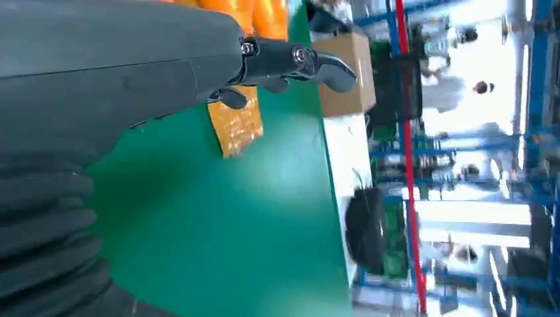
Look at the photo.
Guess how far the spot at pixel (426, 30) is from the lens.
3.37 meters.
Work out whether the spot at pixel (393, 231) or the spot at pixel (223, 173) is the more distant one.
The spot at pixel (393, 231).
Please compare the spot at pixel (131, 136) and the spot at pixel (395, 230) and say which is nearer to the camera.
The spot at pixel (131, 136).
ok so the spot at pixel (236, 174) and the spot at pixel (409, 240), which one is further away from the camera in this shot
The spot at pixel (409, 240).
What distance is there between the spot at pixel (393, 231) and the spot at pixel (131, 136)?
2.71 meters.
